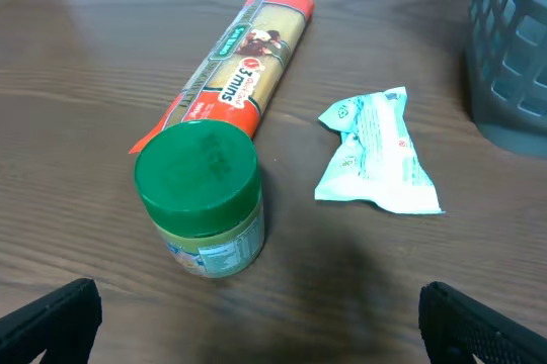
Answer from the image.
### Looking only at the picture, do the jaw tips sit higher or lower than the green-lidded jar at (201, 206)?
lower

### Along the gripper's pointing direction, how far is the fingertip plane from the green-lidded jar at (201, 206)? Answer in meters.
0.06m

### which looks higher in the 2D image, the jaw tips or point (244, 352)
the jaw tips

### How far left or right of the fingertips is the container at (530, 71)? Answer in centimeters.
18cm to the right

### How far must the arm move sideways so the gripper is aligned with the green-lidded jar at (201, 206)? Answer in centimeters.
3cm to the left

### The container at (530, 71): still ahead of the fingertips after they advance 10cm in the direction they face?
yes

